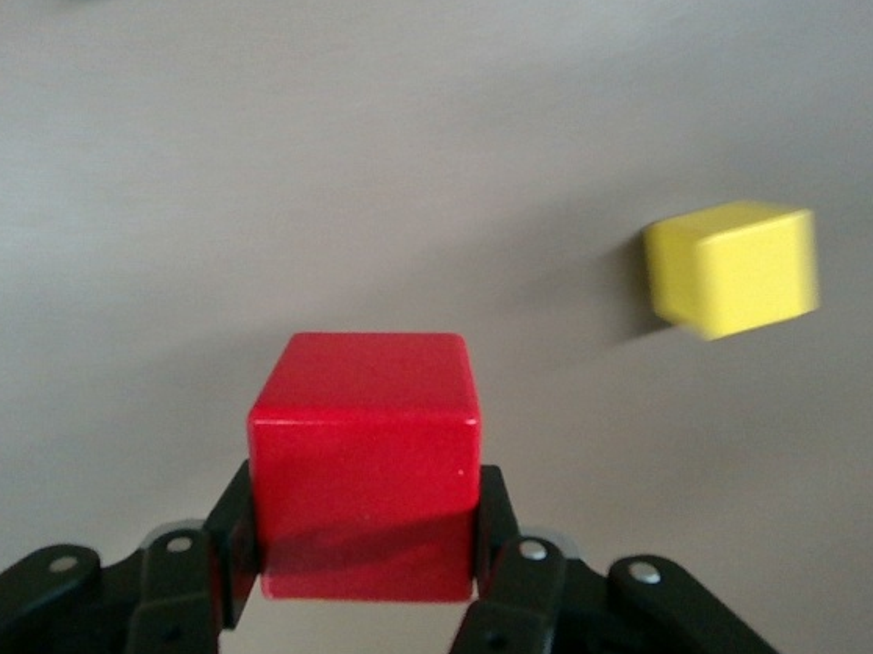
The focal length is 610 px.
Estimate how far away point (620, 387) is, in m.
0.341
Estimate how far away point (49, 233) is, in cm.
29.4
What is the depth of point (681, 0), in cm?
29.6
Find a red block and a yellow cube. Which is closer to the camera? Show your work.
Red block: at (363, 423), depth: about 12.6 cm
Yellow cube: at (732, 266), depth: about 27.6 cm
Comparison: 12.6 < 27.6
Closer: red block
